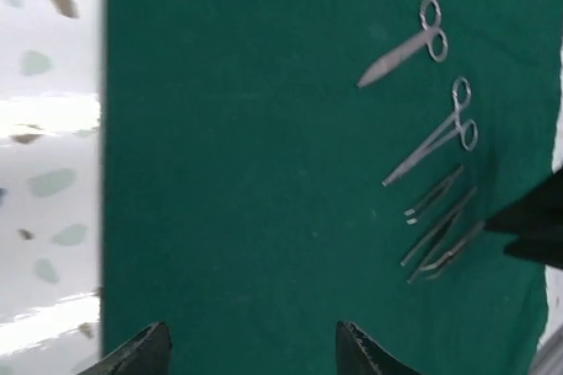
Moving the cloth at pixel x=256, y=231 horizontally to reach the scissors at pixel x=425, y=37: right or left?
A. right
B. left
A
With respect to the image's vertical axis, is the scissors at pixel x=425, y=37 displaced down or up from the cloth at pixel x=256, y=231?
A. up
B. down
A
